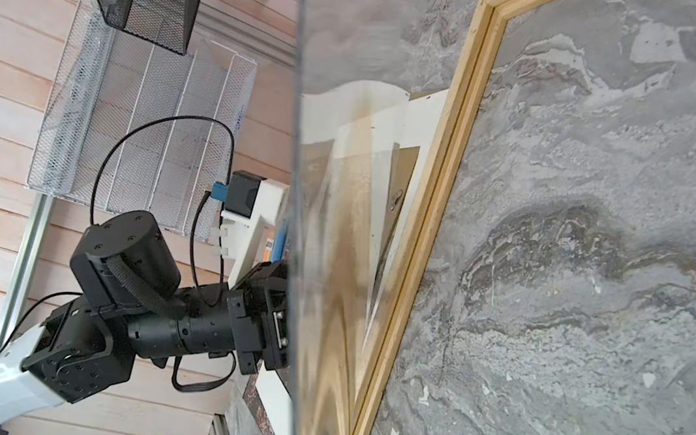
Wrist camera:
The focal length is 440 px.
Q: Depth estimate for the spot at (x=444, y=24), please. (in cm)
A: 48.0 centimetres
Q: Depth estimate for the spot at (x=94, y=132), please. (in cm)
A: 70.7 centimetres
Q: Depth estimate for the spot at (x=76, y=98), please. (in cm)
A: 68.1 centimetres
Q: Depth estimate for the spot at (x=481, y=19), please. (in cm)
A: 37.9 centimetres
